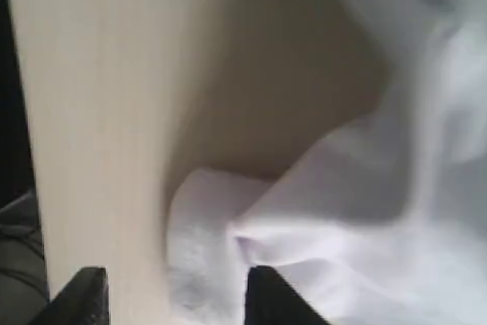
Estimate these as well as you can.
how far forward along the gripper's axis is the T-shirt at pixel (361, 215) relative to the finger tips
Round it.
8 cm.
Exercise: find the lateral displacement from the fingertips to the T-shirt at pixel (361, 215). Round it.
Right 7 cm.
